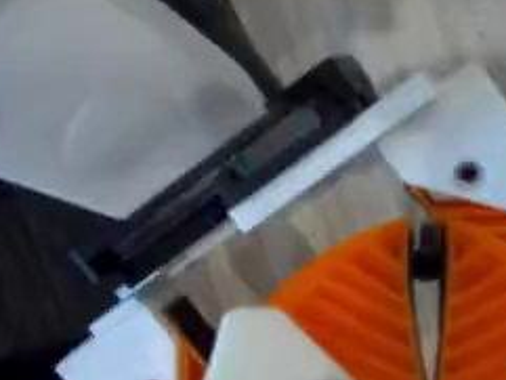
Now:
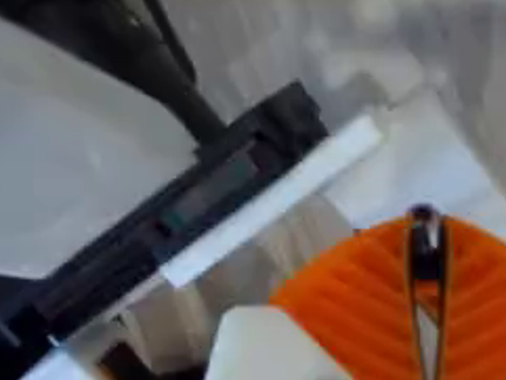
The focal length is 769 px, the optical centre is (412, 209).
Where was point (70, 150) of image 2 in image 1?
[158, 89]
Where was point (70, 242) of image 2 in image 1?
[146, 183]
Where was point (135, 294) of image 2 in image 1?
[195, 248]
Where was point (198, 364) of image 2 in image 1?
hidden
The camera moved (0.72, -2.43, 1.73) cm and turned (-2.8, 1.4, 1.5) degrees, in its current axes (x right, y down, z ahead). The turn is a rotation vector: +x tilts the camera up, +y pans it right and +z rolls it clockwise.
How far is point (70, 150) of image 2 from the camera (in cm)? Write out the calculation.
Same point in image 1: (158, 89)
Lens distortion: small
Corrected for the turn = (158, 89) rotated by (2.8, -1.4, -1.5) degrees = (131, 56)
Parallax in y = 56 − 150 = -94 px
Pixels from centre = 56 − 209 = -153 px
Depth = (focal length × move down − pixels from centre × move ahead) / parallax = (769 × (-2.43) − (-153) × 1.73) / (-94) = (-1868.67 − (-264.69)) / (-94) = -1603.98 / (-94) = 17.1 cm
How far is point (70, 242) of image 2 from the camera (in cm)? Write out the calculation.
Same point in image 1: (146, 183)
Lens distortion: small
Corrected for the turn = (146, 183) rotated by (2.8, -1.4, -1.5) degrees = (123, 152)
Parallax in y = 152 − 242 = -90 px
Pixels from centre = 152 − 209 = -57 px
Depth = (focal length × move down − pixels from centre × move ahead) / parallax = (769 × (-2.43) − (-57) × 1.73) / (-90) = (-1868.67 − (-98.61)) / (-90) = -1770.06 / (-90) = 19.7 cm
